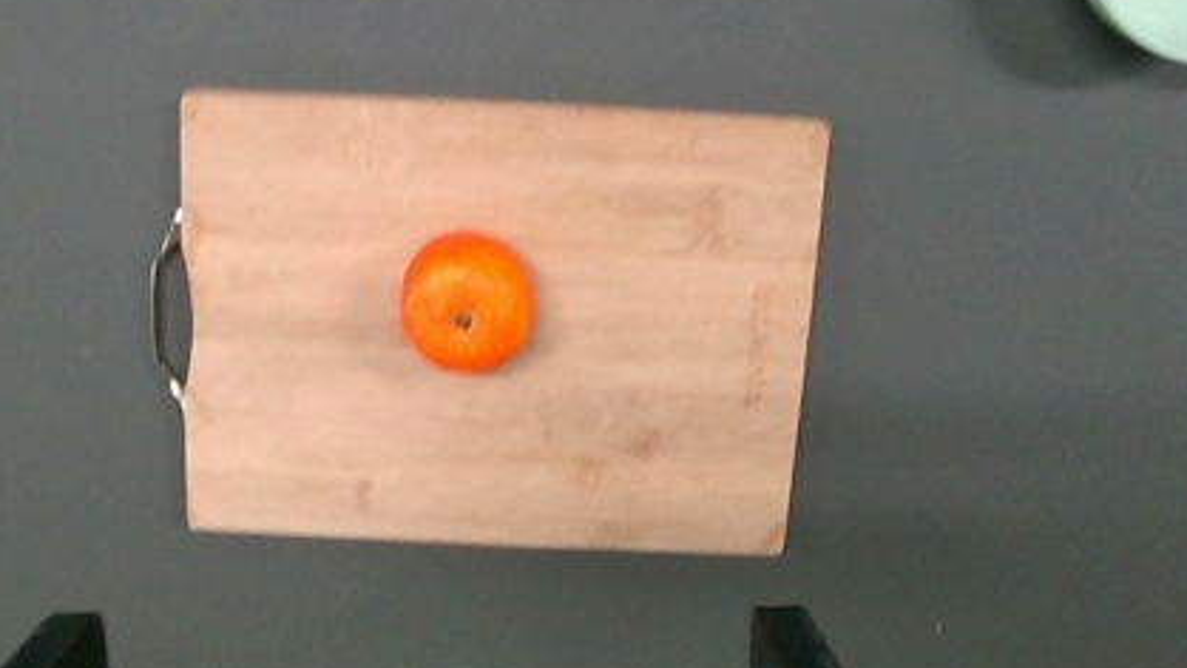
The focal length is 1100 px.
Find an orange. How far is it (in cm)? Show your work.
Position in the image: (467, 294)
Opposite edges: (467, 231), (467, 370)
Size in the image = 370 − 231 = 139 px
Physical size ≈ 6.9 cm
Depth = focal length × physical size / size in the image = 1100 × 6.9 / 139 = 54.6 cm
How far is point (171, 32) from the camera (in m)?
0.565
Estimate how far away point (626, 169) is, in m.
0.566
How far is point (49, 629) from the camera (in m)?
0.142
